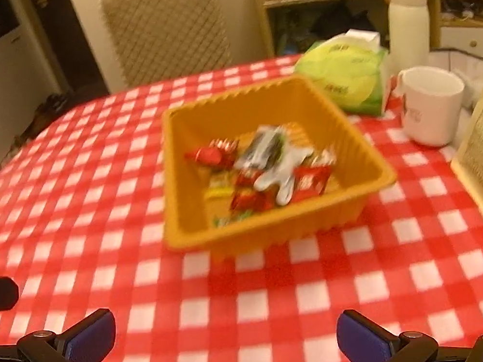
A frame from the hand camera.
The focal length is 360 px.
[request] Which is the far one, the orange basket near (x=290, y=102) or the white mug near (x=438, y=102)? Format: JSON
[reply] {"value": "orange basket"}
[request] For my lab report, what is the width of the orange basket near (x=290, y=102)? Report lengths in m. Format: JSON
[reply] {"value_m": 0.217}
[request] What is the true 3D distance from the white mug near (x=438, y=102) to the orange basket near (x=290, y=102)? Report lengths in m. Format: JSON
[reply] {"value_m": 0.216}
